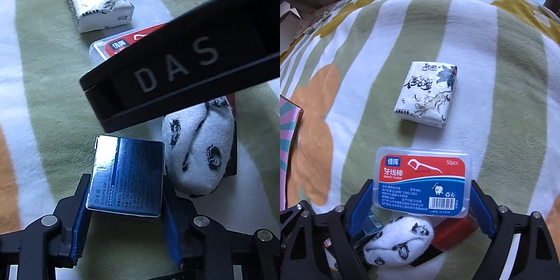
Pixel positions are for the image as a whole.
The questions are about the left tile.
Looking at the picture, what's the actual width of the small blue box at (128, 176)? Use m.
0.033 m
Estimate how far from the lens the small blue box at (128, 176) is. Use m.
0.098 m
